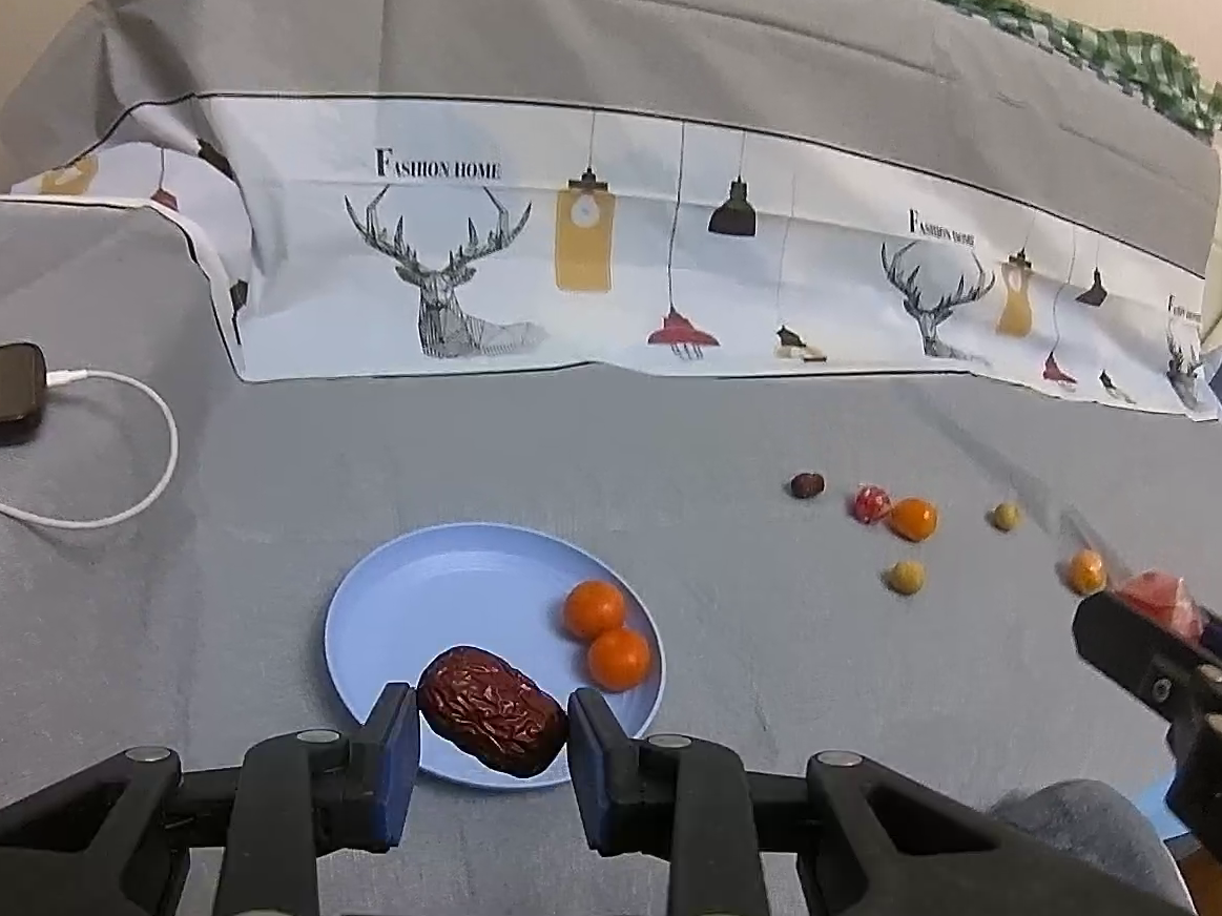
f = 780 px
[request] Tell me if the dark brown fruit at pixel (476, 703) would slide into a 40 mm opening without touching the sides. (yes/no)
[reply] Yes.
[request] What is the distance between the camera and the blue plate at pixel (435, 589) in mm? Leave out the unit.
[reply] 499
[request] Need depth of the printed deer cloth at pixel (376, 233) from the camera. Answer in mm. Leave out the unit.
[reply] 737
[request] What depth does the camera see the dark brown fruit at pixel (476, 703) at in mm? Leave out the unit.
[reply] 138
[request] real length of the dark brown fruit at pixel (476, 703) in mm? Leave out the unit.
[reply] 29
